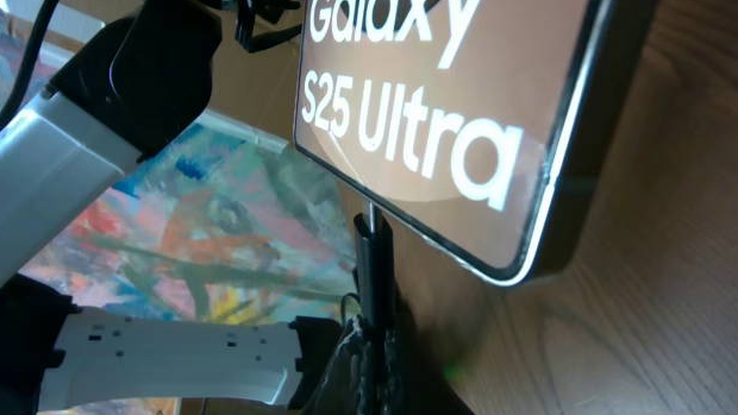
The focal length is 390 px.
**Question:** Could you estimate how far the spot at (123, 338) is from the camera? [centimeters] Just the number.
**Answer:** 30.7

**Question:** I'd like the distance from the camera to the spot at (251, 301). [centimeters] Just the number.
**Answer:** 119.0

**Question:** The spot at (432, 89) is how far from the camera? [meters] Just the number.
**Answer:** 0.052

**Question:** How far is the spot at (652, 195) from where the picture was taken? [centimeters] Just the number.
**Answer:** 31.3

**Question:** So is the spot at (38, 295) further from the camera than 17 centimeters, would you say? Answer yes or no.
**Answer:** yes

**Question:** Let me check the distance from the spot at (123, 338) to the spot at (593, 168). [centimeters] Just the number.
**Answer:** 36.3

